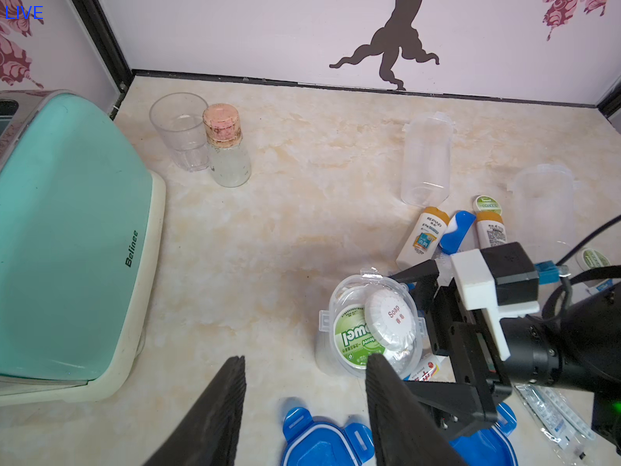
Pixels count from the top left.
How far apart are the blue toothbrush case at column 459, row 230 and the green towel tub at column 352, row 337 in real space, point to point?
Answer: 31.0 centimeters
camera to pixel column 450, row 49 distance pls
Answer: 57.8 centimeters
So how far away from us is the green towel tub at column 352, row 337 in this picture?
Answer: 21.3 centimeters
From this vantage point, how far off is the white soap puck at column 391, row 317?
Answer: 21.4 centimeters
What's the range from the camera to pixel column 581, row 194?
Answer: 51.7 centimeters
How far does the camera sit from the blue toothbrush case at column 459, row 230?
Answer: 42.9 centimeters
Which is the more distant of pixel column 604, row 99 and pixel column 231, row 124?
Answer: pixel column 604, row 99
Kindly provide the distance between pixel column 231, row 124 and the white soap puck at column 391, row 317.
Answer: 28.8 centimeters
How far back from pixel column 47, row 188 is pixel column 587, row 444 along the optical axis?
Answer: 12.5 centimeters
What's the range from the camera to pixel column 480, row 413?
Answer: 19.7 centimeters
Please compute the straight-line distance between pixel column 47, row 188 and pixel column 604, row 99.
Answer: 114.5 centimeters
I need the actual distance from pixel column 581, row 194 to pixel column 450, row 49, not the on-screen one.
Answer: 38.4 centimeters
